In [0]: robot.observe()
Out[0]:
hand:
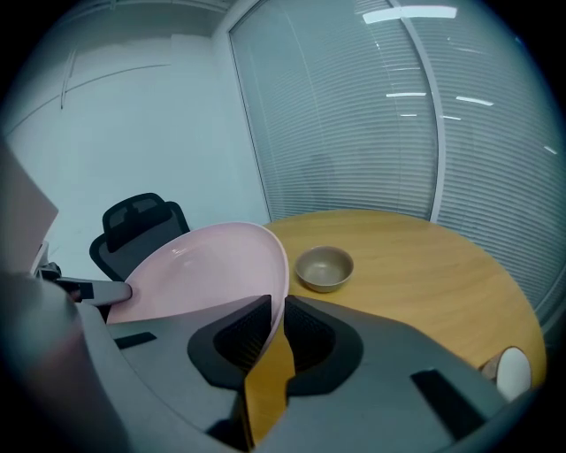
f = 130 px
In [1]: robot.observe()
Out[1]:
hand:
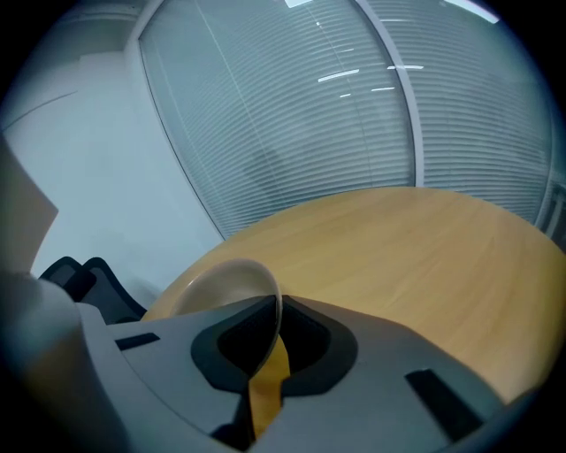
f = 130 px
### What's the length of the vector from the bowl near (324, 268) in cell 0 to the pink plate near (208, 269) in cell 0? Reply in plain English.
About 23.2 cm.

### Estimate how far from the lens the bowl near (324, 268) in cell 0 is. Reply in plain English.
Maybe 28.3 cm.

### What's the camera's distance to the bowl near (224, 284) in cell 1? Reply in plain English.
14.8 cm, roughly.

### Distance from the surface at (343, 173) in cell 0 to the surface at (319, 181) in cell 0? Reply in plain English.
About 13.6 cm apart.

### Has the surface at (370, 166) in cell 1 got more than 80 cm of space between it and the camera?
no

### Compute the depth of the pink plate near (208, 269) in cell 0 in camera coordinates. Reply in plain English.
Depth: 16.3 cm.

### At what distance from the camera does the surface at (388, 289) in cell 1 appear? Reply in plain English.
I'd estimate 13.1 cm.

